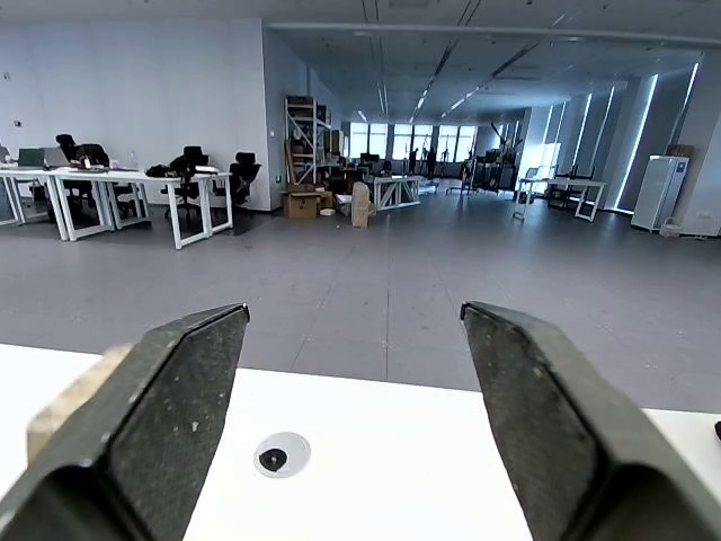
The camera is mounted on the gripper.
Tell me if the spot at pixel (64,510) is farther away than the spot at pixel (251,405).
nope
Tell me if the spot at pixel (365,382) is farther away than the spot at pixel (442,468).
yep
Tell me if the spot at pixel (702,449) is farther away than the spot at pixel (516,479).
yep
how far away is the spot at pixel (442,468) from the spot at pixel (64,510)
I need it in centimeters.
36.0 cm
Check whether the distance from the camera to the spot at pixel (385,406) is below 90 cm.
yep
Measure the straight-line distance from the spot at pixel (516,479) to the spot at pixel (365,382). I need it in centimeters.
40.1 cm
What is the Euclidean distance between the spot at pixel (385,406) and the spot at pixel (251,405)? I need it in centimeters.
16.5 cm
